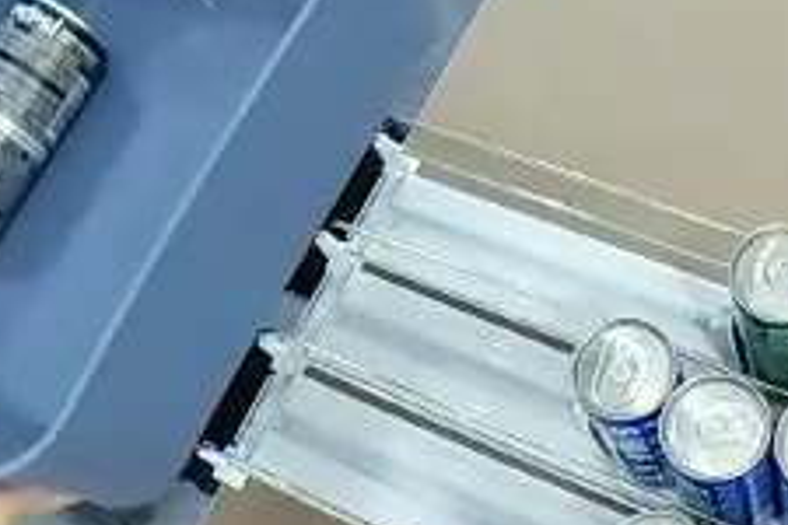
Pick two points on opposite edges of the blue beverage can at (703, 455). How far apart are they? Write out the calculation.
Physical size ≈ 4.6 cm
Opposite edges: (668, 457), (769, 453)
Size in the image = √((769 − 668)² + (457 − 453)²) = 101 px
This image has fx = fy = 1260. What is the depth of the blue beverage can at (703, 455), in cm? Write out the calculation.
Depth = focal length × physical size ÷ size in the image = 1260 × 4.6 ÷ 101 = 57.4 cm
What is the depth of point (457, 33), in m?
2.024
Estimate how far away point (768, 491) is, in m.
0.606
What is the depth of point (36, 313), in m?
0.569
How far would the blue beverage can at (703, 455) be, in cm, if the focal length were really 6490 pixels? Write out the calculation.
Depth = focal length × physical size ÷ size in the image = 6490 × 4.6 ÷ 101 = 295.6 cm
